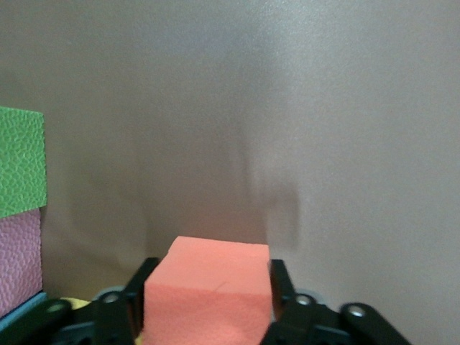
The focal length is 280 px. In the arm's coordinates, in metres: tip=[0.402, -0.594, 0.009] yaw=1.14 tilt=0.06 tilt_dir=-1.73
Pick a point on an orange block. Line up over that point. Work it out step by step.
Orange block: at (208, 294)
Spot straight below the gripper: (214, 280)
Gap right in the picture: about 0.004 m
Gap up in the picture: about 0.016 m, after correcting for the viewing angle (in raw pixels, the point is below the landing spot)
Picture right, in the arm's axes = (cos(yaw), sin(yaw)) = (cos(1.14), sin(1.14)) = (0.418, 0.909)
Picture up, in the arm's axes = (-sin(yaw), cos(yaw)) = (-0.909, 0.418)
Move = gap right * picture right + gap up * picture up = 0.004 * (0.418, 0.909) + 0.016 * (-0.909, 0.418) = (-0.013, 0.010) m
Target = tip + move = (0.402, -0.594) + (-0.013, 0.010) = (0.389, -0.584) m
Distance to move = sqrt((-0.013)^2 + 0.010^2) = 0.016 m
Already lined up (within 0.02 m)? 0.016 < 0.02, so yes
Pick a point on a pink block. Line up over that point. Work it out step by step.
Pink block: at (19, 229)
Spot straight below the gripper: (214, 280)
Gap right in the picture: about -0.122 m
Gap up in the picture: about 0.031 m
Picture right, in the arm's axes = (cos(yaw), sin(yaw)) = (cos(1.14), sin(1.14)) = (0.418, 0.909)
Picture up, in the arm's axes = (-sin(yaw), cos(yaw)) = (-0.909, 0.418)
Move = gap right * picture right + gap up * picture up = -0.122 * (0.418, 0.909) + 0.031 * (-0.909, 0.418) = (-0.079, -0.098) m
Target = tip + move = (0.402, -0.594) + (-0.079, -0.098) = (0.323, -0.692) m
Distance to move = sqrt((-0.079)^2 + (-0.098)^2) = 0.126 m
Already lined up (within 0.02 m)? 0.126 >= 0.02, so no
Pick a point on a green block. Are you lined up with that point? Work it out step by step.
Green block: at (23, 169)
Spot straight below the gripper: (214, 280)
Gap right in the picture: about -0.112 m
Gap up in the picture: about 0.069 m
Picture right, in the arm's axes = (cos(yaw), sin(yaw)) = (cos(1.14), sin(1.14)) = (0.418, 0.909)
Picture up, in the arm's axes = (-sin(yaw), cos(yaw)) = (-0.909, 0.418)
Move = gap right * picture right + gap up * picture up = -0.112 * (0.418, 0.909) + 0.069 * (-0.909, 0.418) = (-0.110, -0.073) m
Target = tip + move = (0.402, -0.594) + (-0.110, -0.073) = (0.292, -0.667) m
Distance to move = sqrt((-0.110)^2 + (-0.073)^2) = 0.132 m
Lined up (within 0.02 m)? 0.132 >= 0.02, so no
